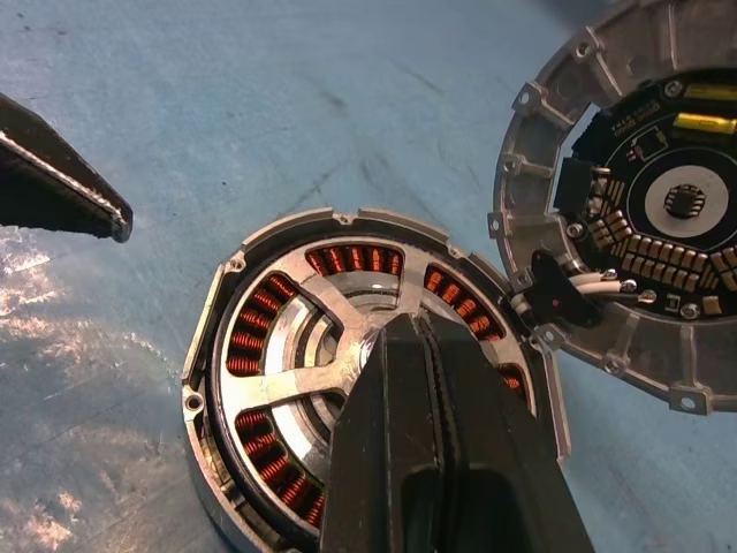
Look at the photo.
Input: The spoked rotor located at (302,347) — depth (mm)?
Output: 108 mm.
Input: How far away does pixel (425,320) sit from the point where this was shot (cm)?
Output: 9.8 cm.
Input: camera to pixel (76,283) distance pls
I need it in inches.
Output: 5.0 in.
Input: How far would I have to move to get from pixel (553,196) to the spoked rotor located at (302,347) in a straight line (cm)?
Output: 7.6 cm.
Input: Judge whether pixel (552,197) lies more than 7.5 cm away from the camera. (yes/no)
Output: Yes.
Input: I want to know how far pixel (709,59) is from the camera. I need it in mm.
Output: 89 mm.
